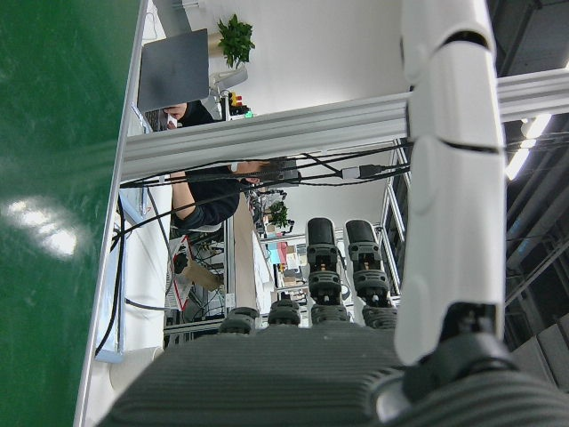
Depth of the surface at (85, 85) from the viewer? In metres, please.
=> Around 0.358 metres
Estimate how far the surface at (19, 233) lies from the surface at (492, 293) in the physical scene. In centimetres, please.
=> Around 25.1 centimetres
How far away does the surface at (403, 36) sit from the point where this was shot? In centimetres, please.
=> Around 21.7 centimetres
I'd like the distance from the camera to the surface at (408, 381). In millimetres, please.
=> Around 110 millimetres
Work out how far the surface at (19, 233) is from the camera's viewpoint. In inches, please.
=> Around 9.6 inches
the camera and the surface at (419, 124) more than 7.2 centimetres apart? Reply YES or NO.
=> YES
